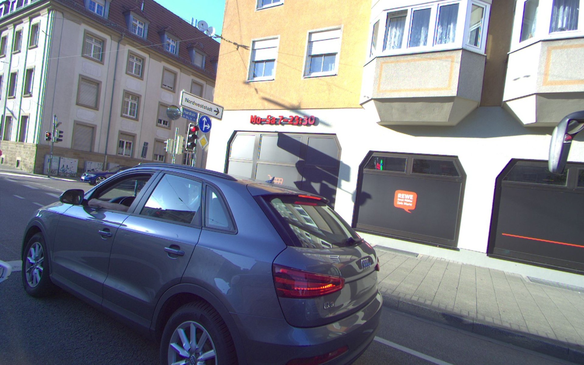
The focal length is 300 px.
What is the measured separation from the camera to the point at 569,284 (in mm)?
6923

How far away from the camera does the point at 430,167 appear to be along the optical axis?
9087 mm

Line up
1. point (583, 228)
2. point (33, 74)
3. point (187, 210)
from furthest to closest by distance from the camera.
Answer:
point (33, 74) → point (583, 228) → point (187, 210)

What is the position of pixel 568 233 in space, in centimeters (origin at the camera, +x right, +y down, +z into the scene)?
(644, 96, 702)

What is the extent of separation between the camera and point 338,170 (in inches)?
390

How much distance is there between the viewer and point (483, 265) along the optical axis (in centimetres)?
775

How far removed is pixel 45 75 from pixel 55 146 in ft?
15.5

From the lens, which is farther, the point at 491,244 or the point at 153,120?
the point at 153,120

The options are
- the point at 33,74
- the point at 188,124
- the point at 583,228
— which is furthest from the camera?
the point at 188,124

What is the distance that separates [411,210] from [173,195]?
748cm

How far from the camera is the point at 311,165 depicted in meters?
10.4

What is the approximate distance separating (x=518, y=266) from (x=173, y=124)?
29491 mm

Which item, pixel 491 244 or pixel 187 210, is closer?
pixel 187 210

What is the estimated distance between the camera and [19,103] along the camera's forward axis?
75.1 ft

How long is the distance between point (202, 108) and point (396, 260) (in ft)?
25.6

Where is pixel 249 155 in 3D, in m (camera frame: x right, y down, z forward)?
(-1.70, -1.32, 11.76)

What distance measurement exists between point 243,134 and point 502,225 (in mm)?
8999

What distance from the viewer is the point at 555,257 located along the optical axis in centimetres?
714

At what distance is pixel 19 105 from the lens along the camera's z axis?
23.0 m

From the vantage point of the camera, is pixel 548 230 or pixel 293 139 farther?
pixel 293 139

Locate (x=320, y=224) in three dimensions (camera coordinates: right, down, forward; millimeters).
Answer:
(244, 288, 2685)

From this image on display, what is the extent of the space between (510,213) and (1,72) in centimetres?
3656

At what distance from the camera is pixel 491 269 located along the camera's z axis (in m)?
7.54
